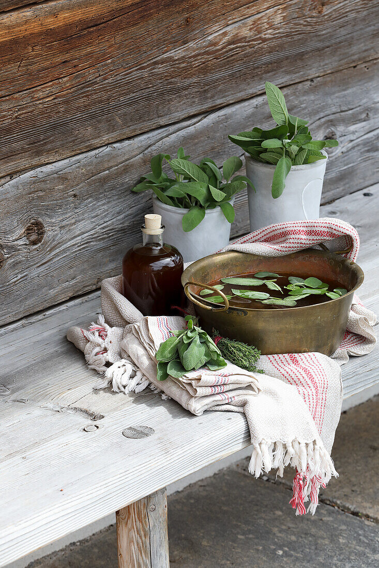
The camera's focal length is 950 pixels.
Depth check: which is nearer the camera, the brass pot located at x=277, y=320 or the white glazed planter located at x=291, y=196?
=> brass pot
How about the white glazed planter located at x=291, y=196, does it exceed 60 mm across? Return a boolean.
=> true
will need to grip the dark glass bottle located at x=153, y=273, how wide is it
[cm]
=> 9.5
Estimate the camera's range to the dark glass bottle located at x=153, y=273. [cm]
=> 148.2
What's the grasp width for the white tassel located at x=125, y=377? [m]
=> 0.046
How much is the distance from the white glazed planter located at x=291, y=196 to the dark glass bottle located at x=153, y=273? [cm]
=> 30.8
